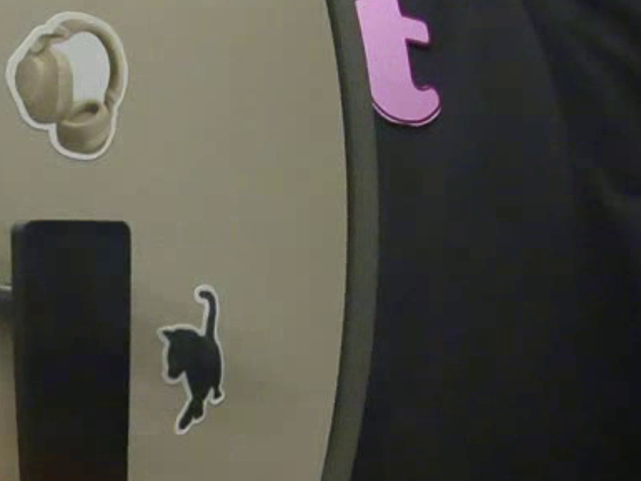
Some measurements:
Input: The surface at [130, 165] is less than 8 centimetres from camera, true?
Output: No
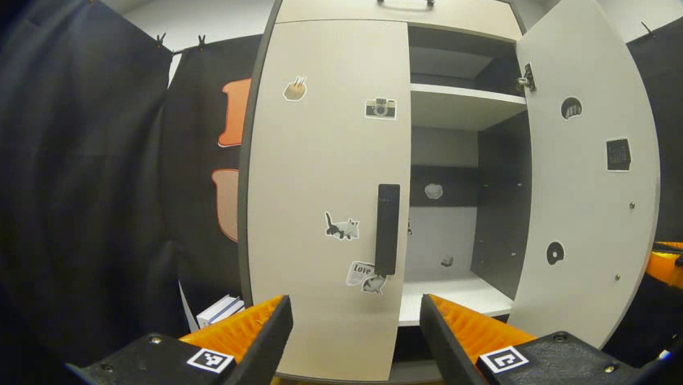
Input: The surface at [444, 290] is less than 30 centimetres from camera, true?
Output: No
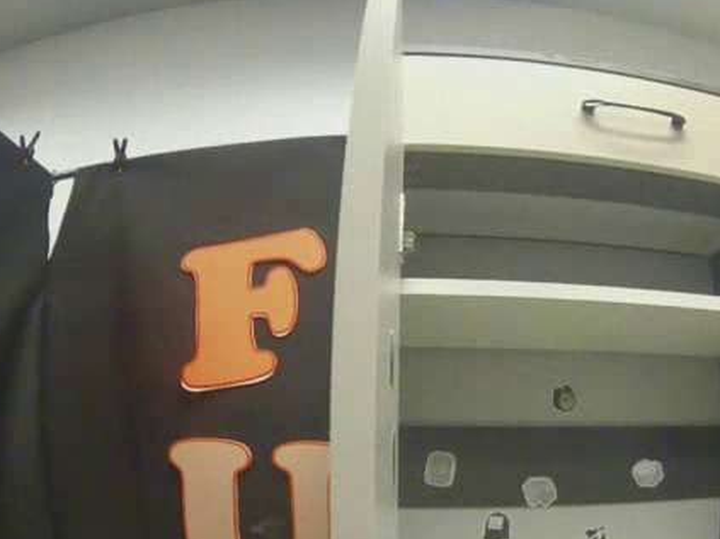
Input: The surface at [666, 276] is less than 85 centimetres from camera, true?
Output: Yes
